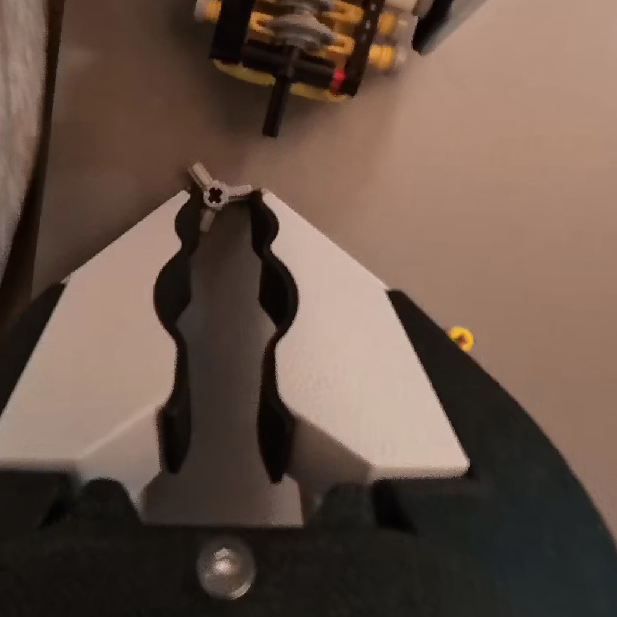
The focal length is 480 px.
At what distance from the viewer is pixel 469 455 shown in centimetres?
7.4

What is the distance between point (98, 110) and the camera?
13.8cm

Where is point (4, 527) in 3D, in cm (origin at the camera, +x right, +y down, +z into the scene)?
(-3.6, 2.5, 5.6)

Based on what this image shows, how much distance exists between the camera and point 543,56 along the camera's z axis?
0.160 metres

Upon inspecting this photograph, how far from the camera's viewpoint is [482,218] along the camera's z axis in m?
0.165

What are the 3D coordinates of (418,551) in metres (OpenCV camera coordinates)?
(0.011, 0.025, 0.059)

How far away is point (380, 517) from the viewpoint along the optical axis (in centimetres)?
7.0

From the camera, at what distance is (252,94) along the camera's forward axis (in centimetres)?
14.6

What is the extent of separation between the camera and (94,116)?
5.42 inches

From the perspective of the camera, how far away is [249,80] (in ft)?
0.428

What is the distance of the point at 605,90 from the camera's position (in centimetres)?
16.5
